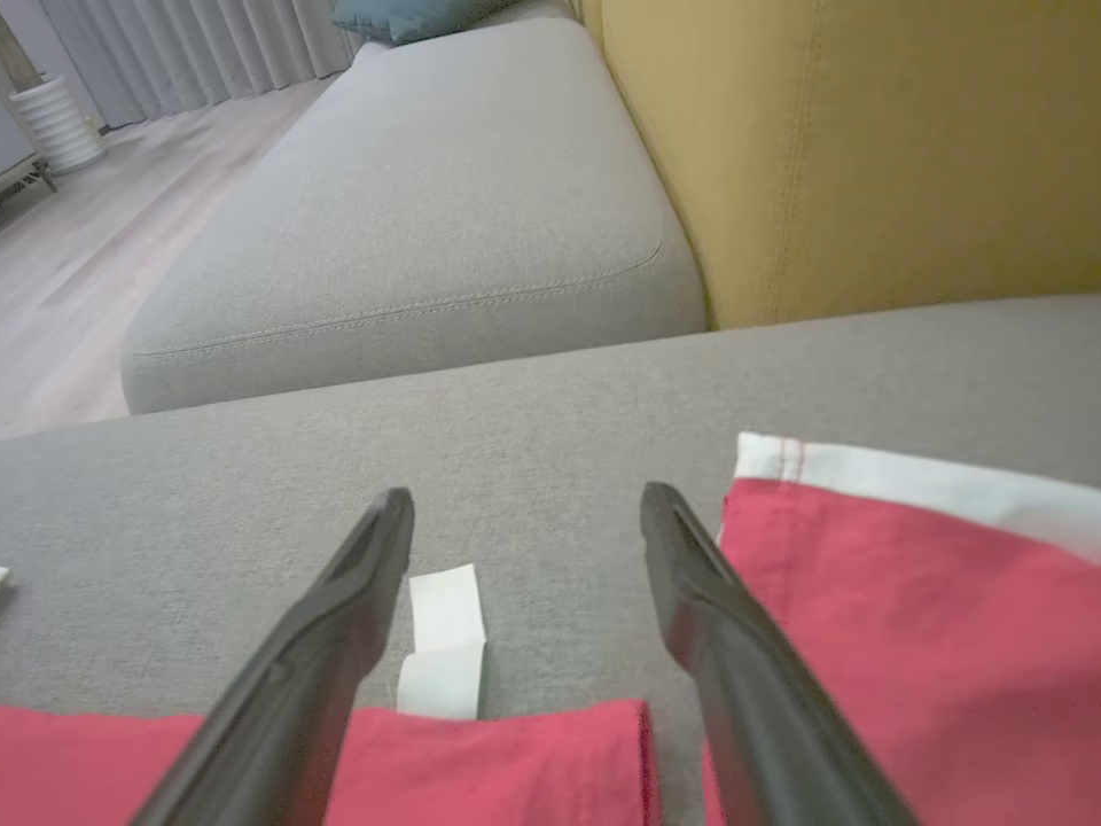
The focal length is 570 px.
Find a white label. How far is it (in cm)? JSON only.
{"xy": [443, 644], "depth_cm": 19.7}
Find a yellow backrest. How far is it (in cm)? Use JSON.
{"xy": [931, 138], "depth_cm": 31.3}
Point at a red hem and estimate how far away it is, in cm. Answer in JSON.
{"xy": [473, 757], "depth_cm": 16.7}
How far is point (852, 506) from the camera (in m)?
0.15
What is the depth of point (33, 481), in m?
0.34
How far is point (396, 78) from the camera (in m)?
0.96
